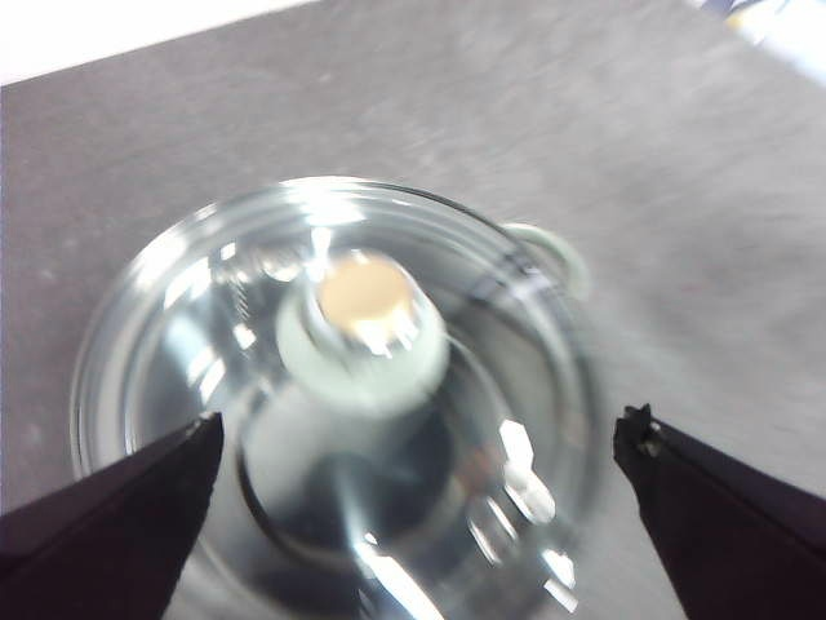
The distance from the fingertips to the lid is 11.5 centimetres.
Looking down the gripper's axis, the fingertips are behind the knob by 9.8 centimetres.
The left-right offset of the knob with respect to the end effector is 2.3 centimetres left.
